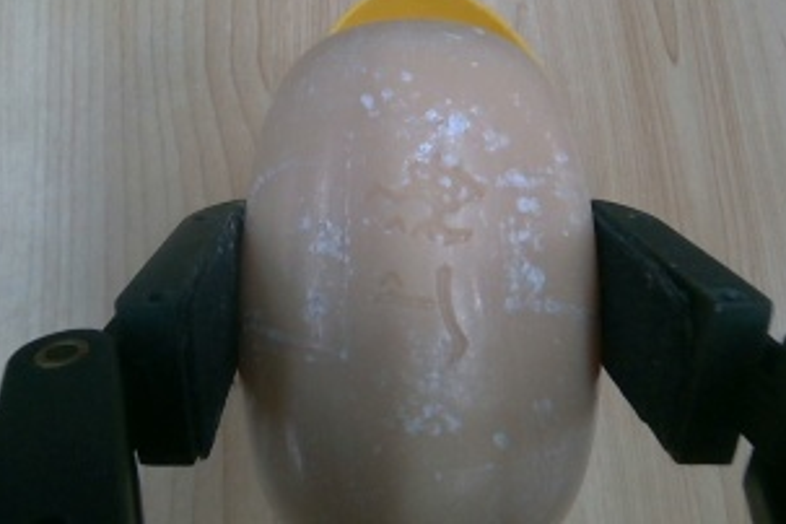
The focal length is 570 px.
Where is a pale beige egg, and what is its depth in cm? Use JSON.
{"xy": [418, 258], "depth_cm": 7.4}
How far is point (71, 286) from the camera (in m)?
0.182
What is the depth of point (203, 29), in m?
0.201
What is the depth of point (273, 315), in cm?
8.0
